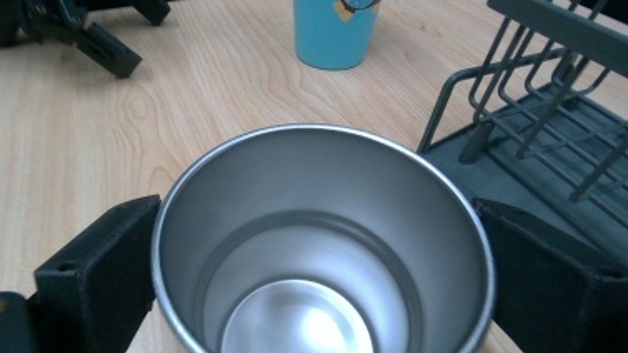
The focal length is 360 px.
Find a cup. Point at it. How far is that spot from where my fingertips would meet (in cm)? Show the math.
Where the fingertips would meet: pixel (302, 227), depth ≈ 11.2 cm
Cup: pixel (335, 22), depth ≈ 26.1 cm
Forward = object depth − fingertip depth = 26.1 − 11.2 = 14.9 cm
Right of the fingertips ≈ 3.6 cm
Down from the fingertips ≈ -13.7 cm
Total distance = √(forward² + right² + down²) = √(14.9² + 3.6² + (-13.7)²) = 20.6 cm
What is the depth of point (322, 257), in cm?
12.1
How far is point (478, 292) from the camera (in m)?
0.076
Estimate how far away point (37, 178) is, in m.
0.211
